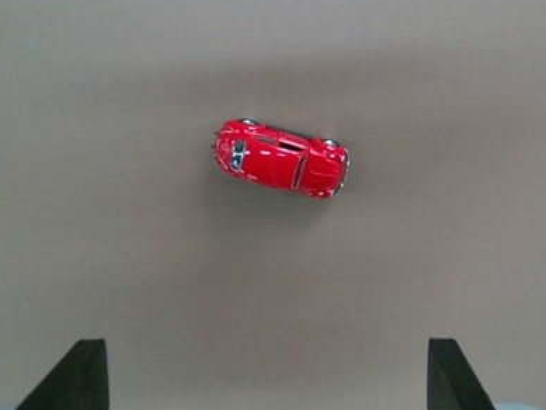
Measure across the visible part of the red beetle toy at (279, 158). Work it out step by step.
True size: about 10.3 cm
Edges: (214, 142), (345, 175)
Size in the image = sqrt((345 - 214)^2 + (175 - 142)^2) = 135 px
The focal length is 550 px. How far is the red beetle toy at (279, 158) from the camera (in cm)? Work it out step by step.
Distance = focal length * true size / size in the image = 550 * 10.3 / 135 = 42.0 cm
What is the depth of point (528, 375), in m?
0.518
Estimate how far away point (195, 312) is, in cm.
49.5
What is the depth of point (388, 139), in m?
0.458
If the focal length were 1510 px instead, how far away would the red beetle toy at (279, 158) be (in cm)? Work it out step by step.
Distance = focal length * true size / size in the image = 1510 * 10.3 / 135 = 115.2 cm
